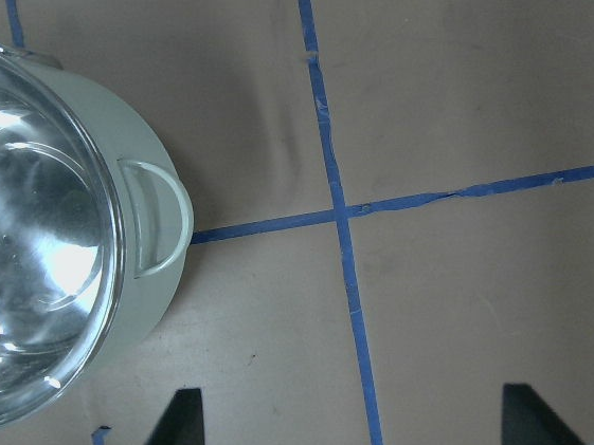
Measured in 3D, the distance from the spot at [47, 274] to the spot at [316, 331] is 21.7 centimeters.
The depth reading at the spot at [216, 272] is 41.8 centimeters.
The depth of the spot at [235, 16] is 39.7 centimeters.
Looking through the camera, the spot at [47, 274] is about 38.5 centimeters away.
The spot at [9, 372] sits 35.8 centimeters from the camera.
